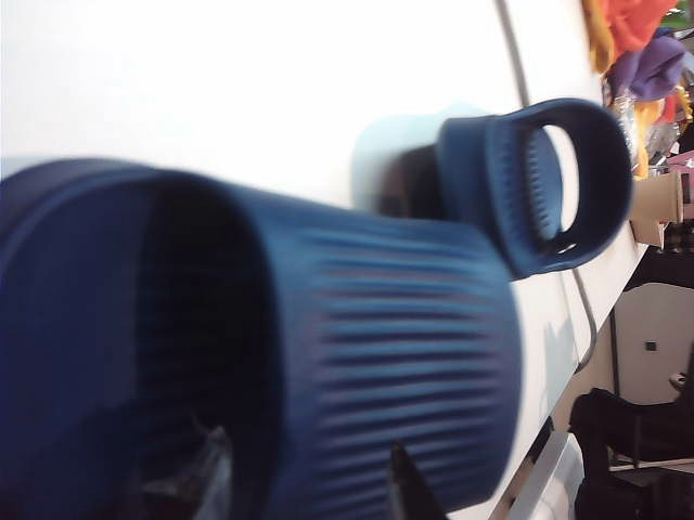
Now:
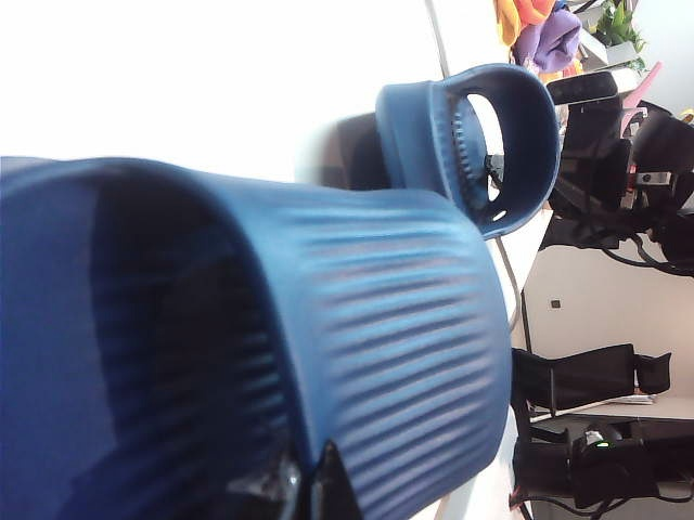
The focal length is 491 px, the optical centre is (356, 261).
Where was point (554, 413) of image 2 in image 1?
[637, 464]
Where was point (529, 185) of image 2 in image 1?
[599, 222]
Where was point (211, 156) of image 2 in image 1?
[272, 179]
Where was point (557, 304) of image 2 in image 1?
[653, 347]
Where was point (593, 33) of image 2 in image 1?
out of view
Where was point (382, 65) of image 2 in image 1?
[452, 95]
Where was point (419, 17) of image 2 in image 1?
[498, 47]
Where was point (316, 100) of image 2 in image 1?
[378, 129]
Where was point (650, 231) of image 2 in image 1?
out of view
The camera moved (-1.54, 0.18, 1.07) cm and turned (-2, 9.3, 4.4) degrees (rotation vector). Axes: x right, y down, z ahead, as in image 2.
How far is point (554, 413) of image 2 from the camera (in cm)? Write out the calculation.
In image 1: (637, 464)
Lens distortion: small
Without the rotation = (637, 464) rotated by (2, -9.3, -4.4) degrees = (549, 413)
Shift in x = 549 - 554 = -5 px, too small to triangulate
Estimated depth: about 217.0 cm
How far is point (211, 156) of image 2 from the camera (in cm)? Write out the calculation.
In image 1: (272, 179)
Lens distortion: small
Without the rotation = (272, 179) rotated by (2, -9.3, -4.4) degrees = (179, 167)
Shift in x = 179 - 211 = -32 px
Pixels from centre = 179 - 356 = -177 px
Depth = (focal length * move right - pixels from centre * move ahead) / shift = (491 * (-1.54) - (-177) * 1.07) / (-32) = (-756.14 - (-189.39)) / (-32) = -566.75 / (-32) = 17.7 cm
